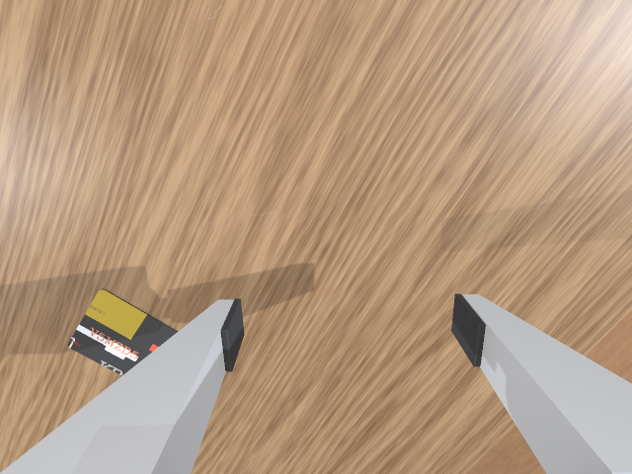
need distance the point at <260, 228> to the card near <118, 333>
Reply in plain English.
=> A straight line from the point at <260, 228> to the card near <118, 333> would be 119 millimetres long.
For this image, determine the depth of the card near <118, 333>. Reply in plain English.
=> The card near <118, 333> has a depth from the camera of 238 millimetres.
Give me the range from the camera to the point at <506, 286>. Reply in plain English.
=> The camera's distance to the point at <506, 286> comes out to 221 millimetres.
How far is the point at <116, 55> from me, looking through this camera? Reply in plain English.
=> Looking through the camera, the point at <116, 55> is about 181 millimetres away.
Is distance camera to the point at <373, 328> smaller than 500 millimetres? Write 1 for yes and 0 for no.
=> 1
